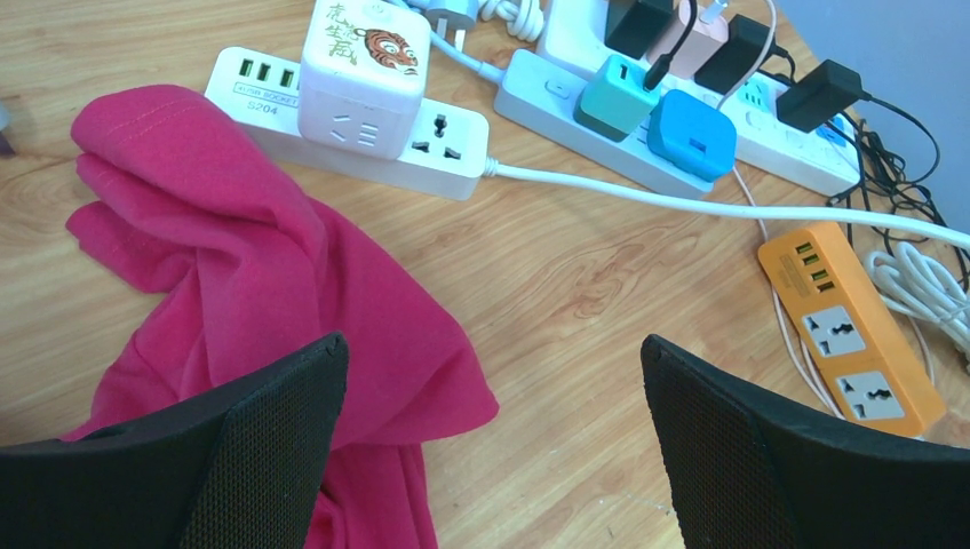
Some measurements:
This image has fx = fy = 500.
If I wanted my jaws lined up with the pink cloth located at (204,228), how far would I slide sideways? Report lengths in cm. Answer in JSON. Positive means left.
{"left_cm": 11.8}
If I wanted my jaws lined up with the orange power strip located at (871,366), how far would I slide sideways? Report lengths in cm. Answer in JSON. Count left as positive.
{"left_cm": -25.8}
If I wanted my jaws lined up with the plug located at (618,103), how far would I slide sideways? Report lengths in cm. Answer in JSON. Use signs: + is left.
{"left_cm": -7.7}
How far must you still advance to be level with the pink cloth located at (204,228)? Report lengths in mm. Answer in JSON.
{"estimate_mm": 60}
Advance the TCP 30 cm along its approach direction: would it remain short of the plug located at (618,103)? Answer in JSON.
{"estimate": false}
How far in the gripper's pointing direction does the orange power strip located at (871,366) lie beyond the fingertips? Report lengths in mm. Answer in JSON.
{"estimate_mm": 92}
